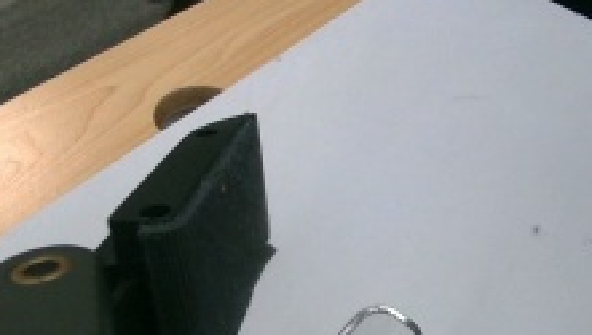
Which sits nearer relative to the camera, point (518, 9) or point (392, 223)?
point (392, 223)

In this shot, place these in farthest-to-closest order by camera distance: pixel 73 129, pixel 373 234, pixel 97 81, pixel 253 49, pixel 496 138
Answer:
pixel 253 49
pixel 97 81
pixel 73 129
pixel 496 138
pixel 373 234

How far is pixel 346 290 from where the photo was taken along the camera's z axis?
0.843 ft

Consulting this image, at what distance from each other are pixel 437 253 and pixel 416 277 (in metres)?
0.018

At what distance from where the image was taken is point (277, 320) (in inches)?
9.76

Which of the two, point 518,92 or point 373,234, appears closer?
point 373,234

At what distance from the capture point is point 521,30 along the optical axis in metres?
0.403

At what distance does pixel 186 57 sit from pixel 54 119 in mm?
89

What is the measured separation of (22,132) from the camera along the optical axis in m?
0.352

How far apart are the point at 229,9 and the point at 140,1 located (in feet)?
3.924

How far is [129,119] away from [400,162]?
161 mm

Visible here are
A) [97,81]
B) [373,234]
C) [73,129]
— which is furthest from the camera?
[97,81]

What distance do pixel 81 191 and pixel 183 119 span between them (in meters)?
0.085

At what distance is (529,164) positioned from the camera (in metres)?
0.312

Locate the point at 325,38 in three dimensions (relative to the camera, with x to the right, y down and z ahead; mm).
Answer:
(21, -83, 387)

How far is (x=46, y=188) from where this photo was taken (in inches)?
12.76

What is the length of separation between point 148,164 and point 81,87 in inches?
3.98

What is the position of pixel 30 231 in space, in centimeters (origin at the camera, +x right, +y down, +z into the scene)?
(-11.6, 3.0, 28.1)

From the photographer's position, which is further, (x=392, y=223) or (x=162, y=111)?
(x=162, y=111)

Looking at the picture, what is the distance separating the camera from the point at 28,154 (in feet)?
1.121

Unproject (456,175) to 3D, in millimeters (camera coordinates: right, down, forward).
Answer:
(87, 4, 306)

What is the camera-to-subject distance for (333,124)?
33.2 cm

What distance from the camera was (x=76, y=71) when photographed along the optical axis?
0.391 m
